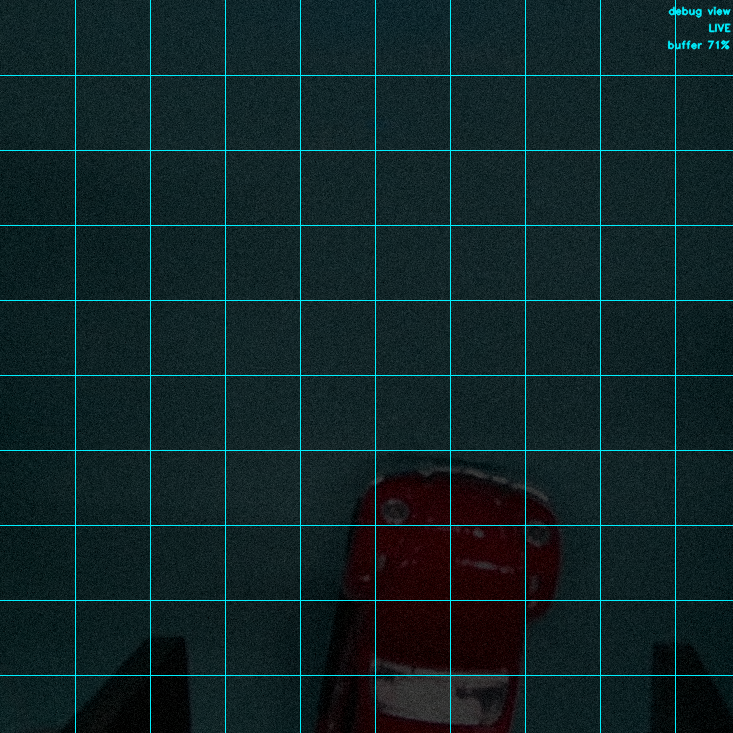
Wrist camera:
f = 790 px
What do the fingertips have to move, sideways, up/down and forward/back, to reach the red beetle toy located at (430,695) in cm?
Right by 0.1 cm; down by 0.7 cm; back by 0.1 cm.
